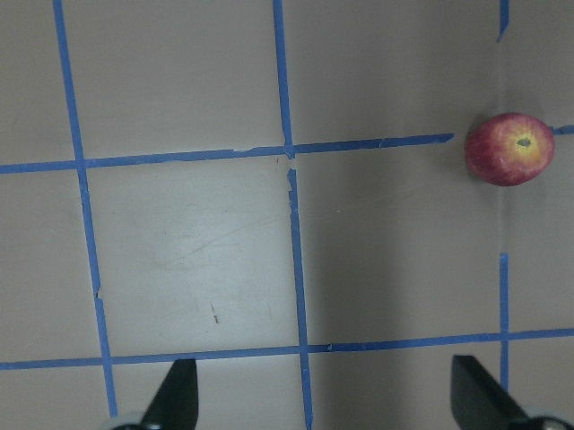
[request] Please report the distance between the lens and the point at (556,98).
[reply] Around 46.1 cm.
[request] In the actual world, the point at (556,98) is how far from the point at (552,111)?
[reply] ~1.5 cm
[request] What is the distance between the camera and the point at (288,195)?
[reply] Roughly 47.7 cm from the viewpoint.
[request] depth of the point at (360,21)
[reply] Estimated at 45.1 cm.
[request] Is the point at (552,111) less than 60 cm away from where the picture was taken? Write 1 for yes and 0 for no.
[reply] 1
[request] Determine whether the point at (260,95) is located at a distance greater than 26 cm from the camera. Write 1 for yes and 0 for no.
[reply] 1
